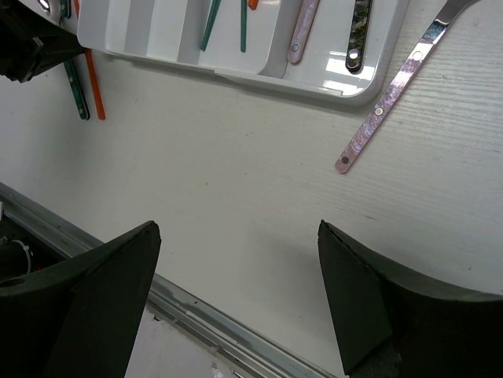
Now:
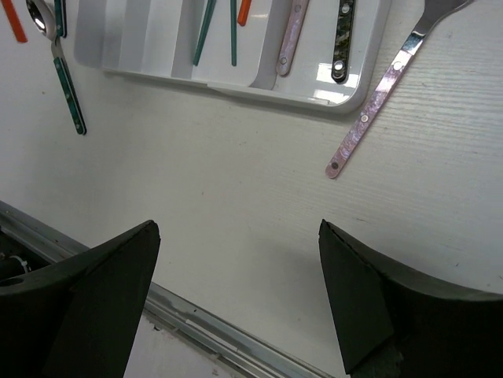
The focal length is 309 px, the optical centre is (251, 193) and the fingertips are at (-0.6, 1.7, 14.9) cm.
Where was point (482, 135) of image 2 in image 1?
out of view
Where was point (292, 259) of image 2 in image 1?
[296, 256]
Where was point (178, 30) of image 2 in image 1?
[186, 12]
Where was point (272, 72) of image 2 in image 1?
[283, 60]
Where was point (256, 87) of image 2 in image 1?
[266, 74]
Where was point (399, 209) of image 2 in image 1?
[411, 208]
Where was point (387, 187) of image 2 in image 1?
[399, 184]
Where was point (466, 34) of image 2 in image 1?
[494, 23]
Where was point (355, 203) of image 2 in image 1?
[365, 200]
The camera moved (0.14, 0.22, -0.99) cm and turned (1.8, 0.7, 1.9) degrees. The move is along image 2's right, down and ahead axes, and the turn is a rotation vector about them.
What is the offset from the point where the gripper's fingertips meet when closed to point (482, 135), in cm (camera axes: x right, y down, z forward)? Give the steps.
Match in image 1: out of view, so can't triangulate
Depth by eye ≈ 22.6 cm
Right of the camera ≈ 17.1 cm
Down from the camera ≈ -4.3 cm
Offset = (right, down, depth) - fingertips = (17.1, -4.3, 22.6) - (-0.6, 1.7, 14.9) = (17.7, -6.0, 7.7) cm
Between the fingers? no
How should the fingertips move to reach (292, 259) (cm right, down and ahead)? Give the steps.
Match in image 1: (296, 256)
Lens distortion: small
Corrected for the turn = (296, 256) rotated by (-1.8, -0.7, -1.9) degrees = (295, 265)
Parallax in y = 265 - 259 = 6 px, too small to triangulate
Depth by eye ≈ 30.5 cm
Right of the camera = (x - centre x) × depth / focal length = (292 - 251) × 30.5 / 309 = 4.0 cm
Down from the camera = (y - centre y) × depth / focal length = (259 - 193) × 30.5 / 309 = 6.5 cm
Offset = (right, down, depth) - fingertips = (4.0, 6.5, 30.5) - (-0.6, 1.7, 14.9) = (4.6, 4.8, 15.6) cm
Between the fingers? no
